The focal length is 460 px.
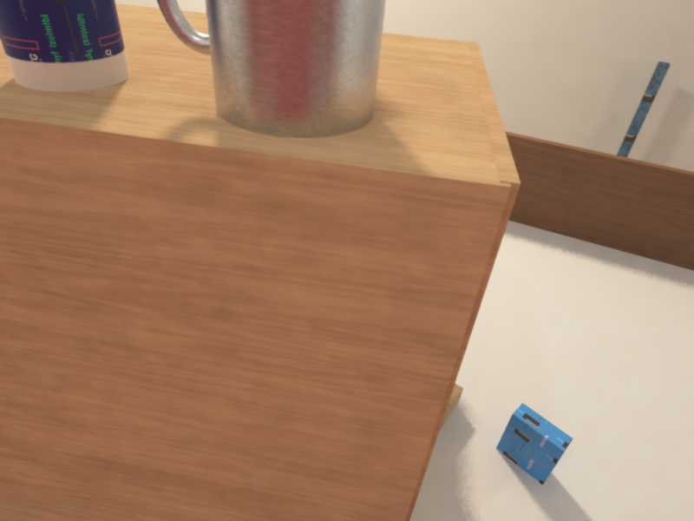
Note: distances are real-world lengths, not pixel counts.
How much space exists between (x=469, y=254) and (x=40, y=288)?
260 mm

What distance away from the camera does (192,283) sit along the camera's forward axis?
0.867 feet

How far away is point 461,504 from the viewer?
60.5cm

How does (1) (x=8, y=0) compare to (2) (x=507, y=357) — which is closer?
(1) (x=8, y=0)

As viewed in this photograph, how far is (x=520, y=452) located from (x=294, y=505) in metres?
0.373

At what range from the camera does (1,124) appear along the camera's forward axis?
8.74 inches

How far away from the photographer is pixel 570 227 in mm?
1137

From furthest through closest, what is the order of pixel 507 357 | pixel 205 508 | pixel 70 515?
1. pixel 507 357
2. pixel 70 515
3. pixel 205 508

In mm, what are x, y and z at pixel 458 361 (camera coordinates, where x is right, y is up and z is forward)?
(66, -59, 271)

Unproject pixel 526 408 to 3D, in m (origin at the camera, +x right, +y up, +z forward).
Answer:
(0.244, -0.202, 0.629)

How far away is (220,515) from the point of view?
0.440 meters

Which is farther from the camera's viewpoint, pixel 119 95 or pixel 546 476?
pixel 546 476

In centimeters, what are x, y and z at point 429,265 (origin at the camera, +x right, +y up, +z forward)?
(4.1, -0.2, 23.0)

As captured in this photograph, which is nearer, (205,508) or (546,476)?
(205,508)

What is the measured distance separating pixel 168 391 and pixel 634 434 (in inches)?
27.68

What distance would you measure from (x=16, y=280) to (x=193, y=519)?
301 mm

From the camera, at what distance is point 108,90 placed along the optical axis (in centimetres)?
26.0

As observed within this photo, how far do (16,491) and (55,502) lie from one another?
0.145 feet

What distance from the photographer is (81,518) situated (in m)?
0.503

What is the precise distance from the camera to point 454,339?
10.10 inches

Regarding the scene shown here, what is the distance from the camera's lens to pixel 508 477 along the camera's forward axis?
2.095ft

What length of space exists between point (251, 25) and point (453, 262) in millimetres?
141

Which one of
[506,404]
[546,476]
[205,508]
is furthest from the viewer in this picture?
[506,404]
